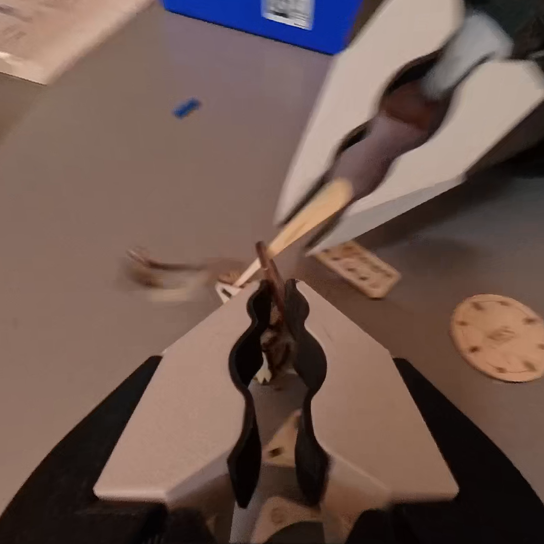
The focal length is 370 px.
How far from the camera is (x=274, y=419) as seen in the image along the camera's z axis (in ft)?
0.546

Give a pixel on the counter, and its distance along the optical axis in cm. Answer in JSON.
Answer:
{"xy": [36, 360], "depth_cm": 18.3}

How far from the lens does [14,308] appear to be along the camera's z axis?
0.201 metres

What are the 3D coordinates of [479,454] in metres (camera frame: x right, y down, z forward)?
(0.040, 0.035, 0.065)

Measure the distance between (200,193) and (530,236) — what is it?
0.218 meters

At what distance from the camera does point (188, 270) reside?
0.717ft

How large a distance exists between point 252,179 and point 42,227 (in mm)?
135

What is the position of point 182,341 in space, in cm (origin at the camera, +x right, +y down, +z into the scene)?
(-2.5, 2.0, 10.1)

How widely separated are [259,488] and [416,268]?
152 millimetres

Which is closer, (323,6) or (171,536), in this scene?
(171,536)

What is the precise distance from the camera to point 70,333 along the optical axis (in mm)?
193

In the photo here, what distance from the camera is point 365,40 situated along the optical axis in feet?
0.476

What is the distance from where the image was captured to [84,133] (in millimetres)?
292

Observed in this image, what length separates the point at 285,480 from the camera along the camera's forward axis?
15.0 cm

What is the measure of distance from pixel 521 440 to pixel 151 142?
296 millimetres

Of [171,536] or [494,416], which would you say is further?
[494,416]

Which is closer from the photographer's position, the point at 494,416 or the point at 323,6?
the point at 494,416

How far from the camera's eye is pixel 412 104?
0.199m
